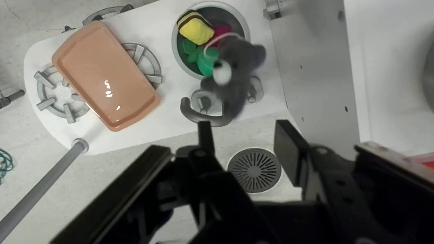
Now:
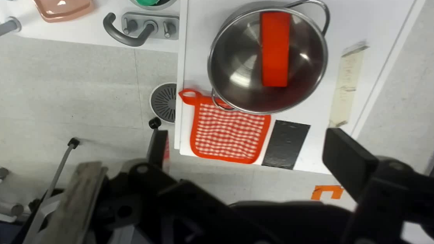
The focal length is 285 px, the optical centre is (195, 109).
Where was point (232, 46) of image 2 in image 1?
out of view
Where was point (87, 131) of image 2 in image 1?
[169, 231]
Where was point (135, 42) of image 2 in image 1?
[223, 119]
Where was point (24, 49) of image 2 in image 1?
[87, 165]
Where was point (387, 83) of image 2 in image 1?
out of view
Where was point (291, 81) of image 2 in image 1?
out of view
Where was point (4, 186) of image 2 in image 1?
out of view
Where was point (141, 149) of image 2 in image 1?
hidden
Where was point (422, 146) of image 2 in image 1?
out of view
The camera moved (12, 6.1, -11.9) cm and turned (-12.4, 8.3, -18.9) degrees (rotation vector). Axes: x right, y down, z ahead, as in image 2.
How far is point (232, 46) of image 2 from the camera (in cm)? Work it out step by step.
Match in image 1: out of view, so can't triangulate
Depth ≈ 31.2 cm
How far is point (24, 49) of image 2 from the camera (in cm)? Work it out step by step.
Match in image 1: (87, 165)
Lens distortion: small
With the camera's turn undone = (87, 165) rotated by (12.4, -8.3, 18.9) degrees = (35, 58)
Parallax in x = 35 - 24 = 11 px
Pixels from centre = 35 - 195 = -160 px
Depth = (focal length × move right - pixels from centre × move ahead) / parallax = (285 × 12 - (-160) × (-11.9)) / 11 = (3420 - 1904) / 11 = 1516 / 11 = 137.8 cm
